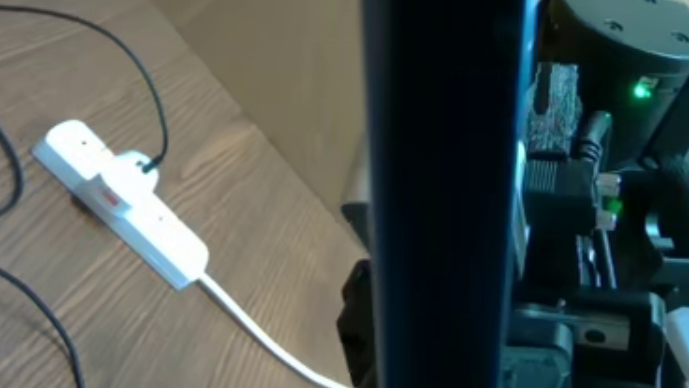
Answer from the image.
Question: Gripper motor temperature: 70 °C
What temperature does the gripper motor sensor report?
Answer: 70 °C

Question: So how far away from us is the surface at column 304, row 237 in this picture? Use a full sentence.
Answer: In camera coordinates, the surface at column 304, row 237 has a depth of 96.4 centimeters.

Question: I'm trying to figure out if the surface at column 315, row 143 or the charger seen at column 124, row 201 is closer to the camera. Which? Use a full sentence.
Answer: When the surface at column 315, row 143 and the charger seen at column 124, row 201 are compared by distance to the camera, the closer is the charger seen at column 124, row 201.

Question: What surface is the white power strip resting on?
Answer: A brown wood-grain surface

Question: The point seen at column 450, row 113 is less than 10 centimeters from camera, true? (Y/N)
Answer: Y

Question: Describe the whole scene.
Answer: A white power strip with a plug in it lies on a brown wood-grain surface at the left, with black cables nearby and a white cord trailing away. A wide dark vertical bar crosses the view, and to its right is dark equipment with metal parts, connectors and glowing green lights.

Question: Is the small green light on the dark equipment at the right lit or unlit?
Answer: Lit

